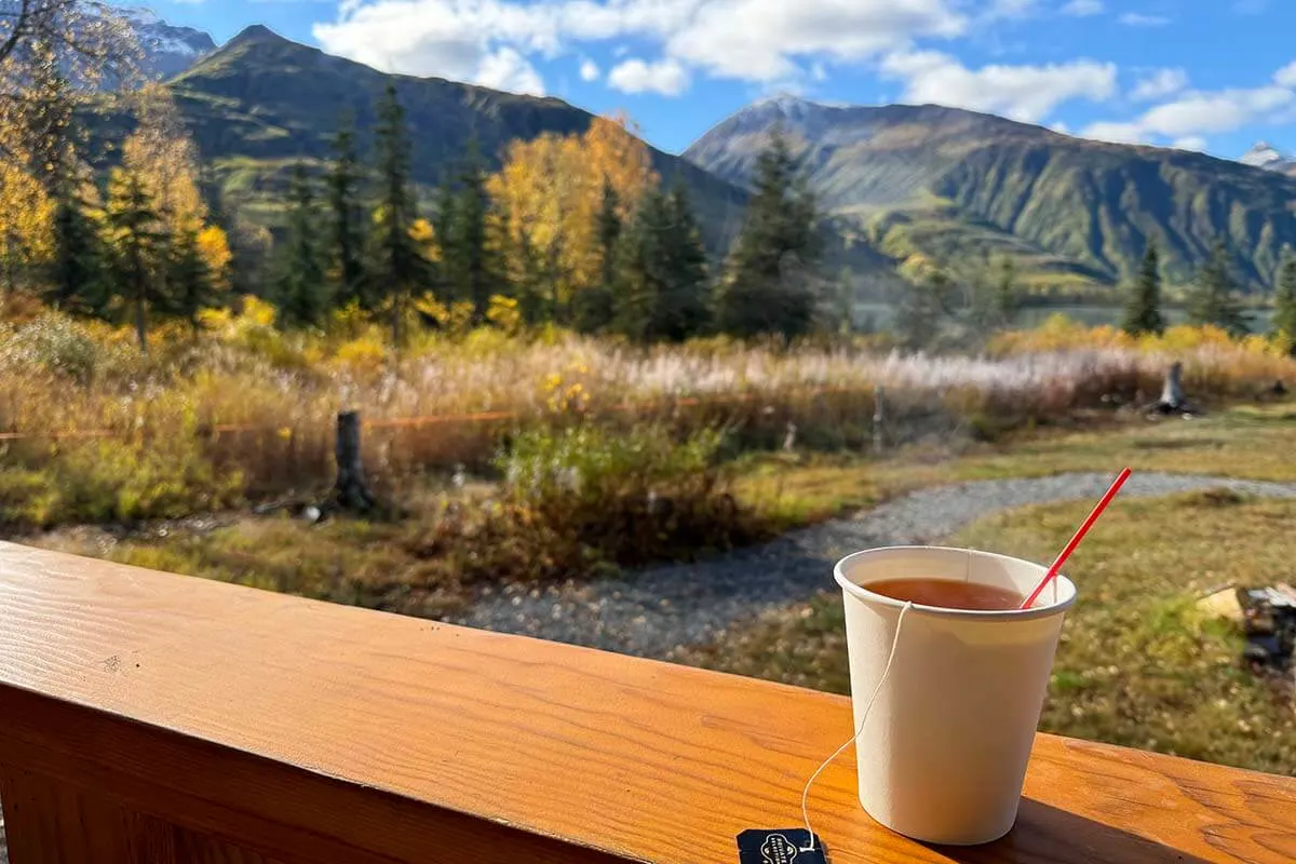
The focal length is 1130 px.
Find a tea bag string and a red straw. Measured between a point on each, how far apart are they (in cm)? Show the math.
Tea bag string: pixel (855, 736), depth ≈ 39.2 cm
Red straw: pixel (1077, 538), depth ≈ 39.6 cm
Offset across the image ≈ 10.4 cm
Depth offset = 39.6 - 39.2 = 0.4 cm
Total distance = √(offset across the image² + depth offset²) = √(10.4² + 0.4²) = 10.4 cm
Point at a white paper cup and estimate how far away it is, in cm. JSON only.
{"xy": [947, 692], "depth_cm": 36.7}
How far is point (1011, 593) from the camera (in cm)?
39.4
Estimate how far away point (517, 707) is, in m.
0.44
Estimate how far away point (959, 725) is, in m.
0.37
